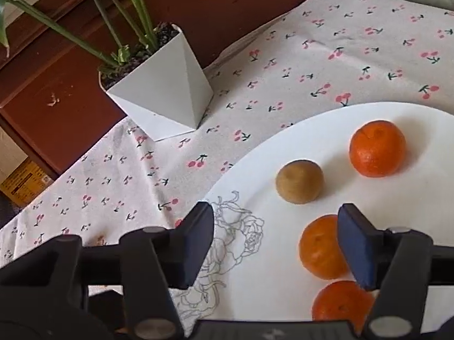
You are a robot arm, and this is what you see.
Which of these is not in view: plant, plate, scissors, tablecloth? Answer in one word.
Scissors
Do you know how wide the brown fruit seen at [299, 181] is?
2.9 cm or so.
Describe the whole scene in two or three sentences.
A white plate with a line drawing of flowers on it holds several orange fruits and a smaller brown round one. It sits on a pale cloth with a cherry pattern, next to a plant in a white angular pot. The dark fingers of a gripper reach in from the bottom of the photo.
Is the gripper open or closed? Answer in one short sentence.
The gripper is open.
Does the pot seen at [165, 88] measure less than 3 cm from side to side? Write 1 for yes and 0 for no.
0
